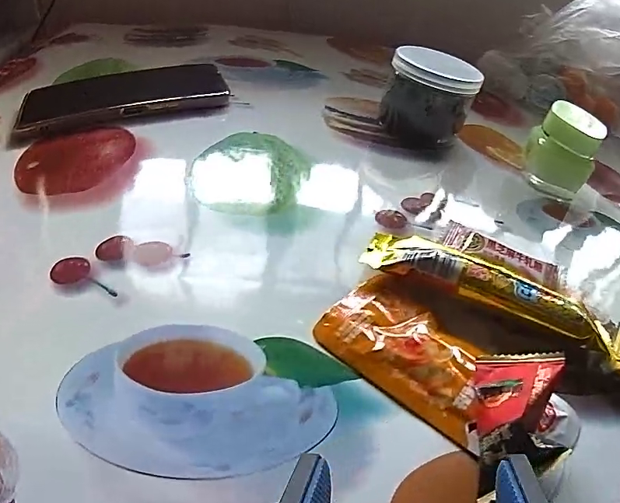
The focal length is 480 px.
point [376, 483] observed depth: 15.5 centimeters
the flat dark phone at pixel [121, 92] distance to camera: 33.1 centimeters
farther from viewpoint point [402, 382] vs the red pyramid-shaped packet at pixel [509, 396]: point [402, 382]
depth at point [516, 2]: 52.4 centimeters
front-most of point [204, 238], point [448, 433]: point [448, 433]
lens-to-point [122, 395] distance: 16.8 centimeters
